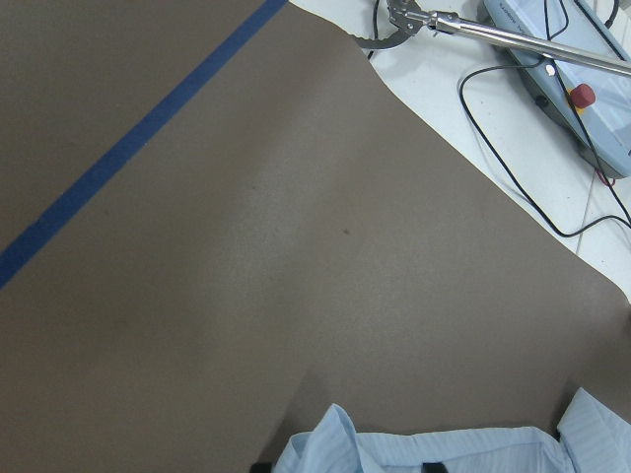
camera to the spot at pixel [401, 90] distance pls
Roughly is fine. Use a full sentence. From where the picture was taken, the spot at pixel [401, 90] is about 49 cm away.
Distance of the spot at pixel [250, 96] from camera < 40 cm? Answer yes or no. yes
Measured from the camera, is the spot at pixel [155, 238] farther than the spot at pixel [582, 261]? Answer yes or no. no
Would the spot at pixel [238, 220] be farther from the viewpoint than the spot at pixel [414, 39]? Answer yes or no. no
